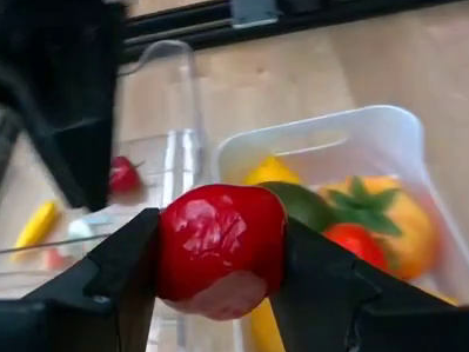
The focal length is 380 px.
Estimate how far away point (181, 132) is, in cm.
40.3
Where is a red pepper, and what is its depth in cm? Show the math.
Position in the image: (225, 221)
Edge pixels: (218, 319), (224, 185)
Apparent size = √((224 − 218)² + (319 − 185)²) = 134 px
Physical size ≈ 3.3 cm
Depth = focal length × physical size / apparent size = 380 × 3.3 / 134 = 9.4 cm
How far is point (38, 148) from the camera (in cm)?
14.8
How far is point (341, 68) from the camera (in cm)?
39.7
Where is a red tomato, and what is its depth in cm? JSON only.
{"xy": [349, 234], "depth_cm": 17.7}
